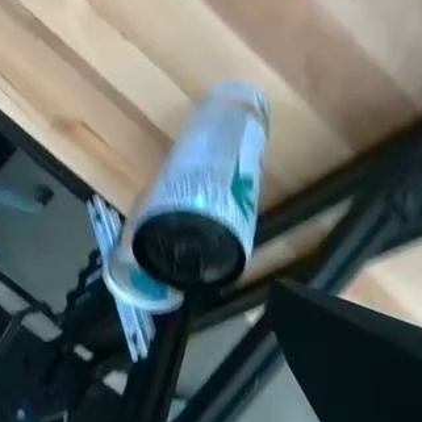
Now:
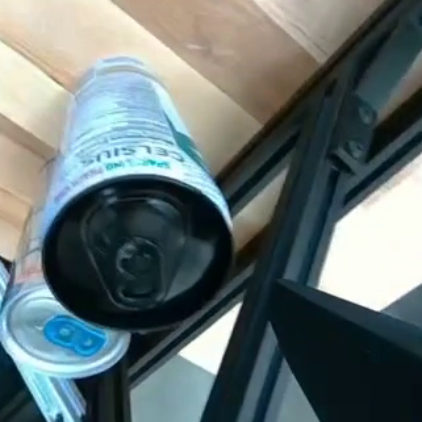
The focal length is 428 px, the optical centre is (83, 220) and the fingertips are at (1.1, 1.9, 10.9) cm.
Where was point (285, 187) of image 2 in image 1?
[343, 216]
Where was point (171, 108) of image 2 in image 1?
[255, 145]
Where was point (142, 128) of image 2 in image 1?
[212, 176]
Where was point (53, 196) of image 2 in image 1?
[145, 202]
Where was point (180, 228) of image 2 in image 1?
[215, 246]
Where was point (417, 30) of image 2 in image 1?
out of view
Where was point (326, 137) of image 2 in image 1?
[391, 183]
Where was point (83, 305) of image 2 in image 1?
[152, 271]
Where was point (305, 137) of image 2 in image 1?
[376, 178]
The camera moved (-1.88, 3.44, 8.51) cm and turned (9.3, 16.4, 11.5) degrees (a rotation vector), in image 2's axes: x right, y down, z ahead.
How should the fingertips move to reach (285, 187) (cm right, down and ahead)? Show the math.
Match in image 1: (343, 216)
Lens distortion: small
With the camera's turn undone = (343, 216) rotated by (-9.3, -16.4, -11.5) degrees = (199, 248)
Shift in x = 199 - 285 = -86 px
Pixels from centre = 199 - 83 = 116 px
Depth = (focal length * move right - pixels from centre * move ahead) / shift = (428 * (-1.88) - 116 * 8.51) / (-86) = (-804.64 - 987.16) / (-86) = -1791.8 / (-86) = 20.8 cm
Right of the camera = (x - centre x) * depth / focal length = (285 - 83) * 20.8 / 428 = 9.8 cm
Down from the camera = (y - centre y) * depth / focal length = (187 - 220) * 20.8 / 428 = -1.6 cm
From the fingertips = (right, down, depth) - fingertips = (9.8, -1.6, 20.8) - (1.1, 1.9, 10.9) = (8.7, -3.5, 9.9) cm
Between the fingers? no
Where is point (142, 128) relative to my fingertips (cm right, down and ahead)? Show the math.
Match in image 1: (212, 176)
Lens distortion: small
With the camera's turn undone = (212, 176) rotated by (-9.3, -16.4, -11.5) degrees = (82, 234)
Shift in y = 234 - 128 = 106 px
Pixels from centre = 234 - 220 = 14 px
Depth = (focal length * move down - pixels from centre * move ahead) / shift = (428 * 3.44 - 14 * 8.51) / 106 = (1472.32 - 119.14) / 106 = 1353.18 / 106 = 12.8 cm
Right of the camera = (x - centre x) * depth / focal length = (142 - 83) * 12.8 / 428 = 1.8 cm
Down from the camera = (y - centre y) * depth / focal length = (128 - 220) * 12.8 / 428 = -2.8 cm
From the fingertips = (right, down, depth) - fingertips = (1.8, -2.8, 12.8) - (1.1, 1.9, 10.9) = (0.7, -4.7, 1.9) cm
Between the fingers? no
